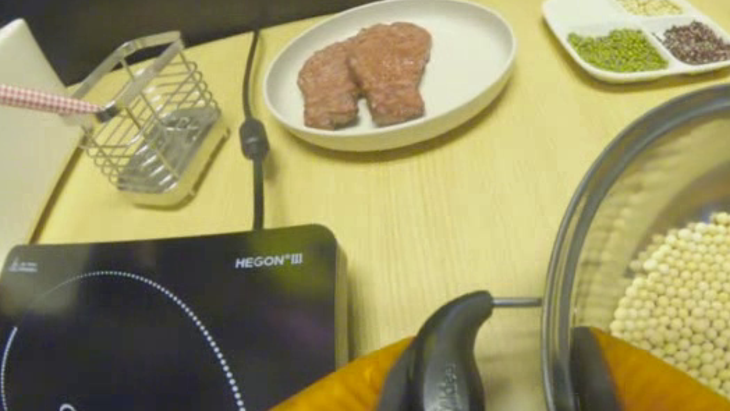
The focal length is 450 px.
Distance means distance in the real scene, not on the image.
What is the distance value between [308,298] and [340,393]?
0.07m

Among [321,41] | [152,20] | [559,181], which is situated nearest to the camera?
[559,181]

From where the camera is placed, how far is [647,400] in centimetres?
8.8

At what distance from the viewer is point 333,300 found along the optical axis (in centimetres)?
18.6

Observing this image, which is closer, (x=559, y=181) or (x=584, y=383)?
(x=584, y=383)

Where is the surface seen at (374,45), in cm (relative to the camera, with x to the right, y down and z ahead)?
(0.3, -15.2, 35.6)

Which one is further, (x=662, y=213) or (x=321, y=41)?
(x=321, y=41)

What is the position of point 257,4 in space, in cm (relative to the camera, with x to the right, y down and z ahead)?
(-14.5, -26.2, 47.8)

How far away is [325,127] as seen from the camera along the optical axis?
1.063ft

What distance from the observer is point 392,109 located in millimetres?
313

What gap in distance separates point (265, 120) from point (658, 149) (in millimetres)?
309

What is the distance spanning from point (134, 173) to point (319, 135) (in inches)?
6.24

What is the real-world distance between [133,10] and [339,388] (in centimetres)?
57.1

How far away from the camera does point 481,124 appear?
0.30 m

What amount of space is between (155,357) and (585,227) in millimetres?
199

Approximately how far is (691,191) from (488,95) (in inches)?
6.20

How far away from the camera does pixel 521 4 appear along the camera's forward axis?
0.40m

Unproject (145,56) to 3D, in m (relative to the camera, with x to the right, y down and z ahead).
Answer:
(-0.322, -0.212, 0.537)

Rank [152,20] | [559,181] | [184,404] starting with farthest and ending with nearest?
[152,20] > [559,181] > [184,404]

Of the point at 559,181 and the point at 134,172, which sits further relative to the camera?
the point at 134,172

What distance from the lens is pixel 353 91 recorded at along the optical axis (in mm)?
347

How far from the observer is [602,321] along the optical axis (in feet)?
0.56

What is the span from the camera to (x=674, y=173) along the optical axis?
0.564 feet
